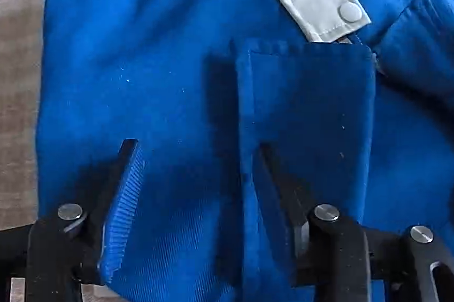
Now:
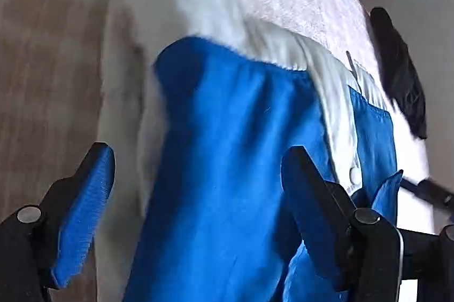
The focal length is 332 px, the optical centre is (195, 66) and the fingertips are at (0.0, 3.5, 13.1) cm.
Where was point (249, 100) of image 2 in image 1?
out of view
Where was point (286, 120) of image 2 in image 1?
out of view
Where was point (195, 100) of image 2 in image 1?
[63, 11]
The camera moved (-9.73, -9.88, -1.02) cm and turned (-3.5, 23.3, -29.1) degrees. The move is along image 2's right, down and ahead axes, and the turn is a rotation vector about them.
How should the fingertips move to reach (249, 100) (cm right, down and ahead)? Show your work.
Match in image 1: out of view, so can't triangulate
Depth ≈ 15.7 cm
Right of the camera = (x - centre x) · depth / focal length = (249 - 195) · 15.7 / 332 = 2.6 cm
Down from the camera = (y - centre y) · depth / focal length = (100 - 66) · 15.7 / 332 = 1.6 cm
Offset = (right, down, depth) - fingertips = (2.6, 1.6, 15.7) - (0.0, 3.5, 13.1) = (2.6, -1.9, 2.6) cm
If I closed now, would that point be between the fingertips? no
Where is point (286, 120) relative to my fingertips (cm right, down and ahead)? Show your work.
Match in image 1: out of view, so can't triangulate
Depth ≈ 17.5 cm
Right of the camera ≈ 5.0 cm
Down from the camera ≈ 2.9 cm
Offset = (right, down, depth) - fingertips = (5.0, 2.9, 17.5) - (0.0, 3.5, 13.1) = (5.0, -0.6, 4.4) cm
If I closed now, would that point be between the fingertips? no
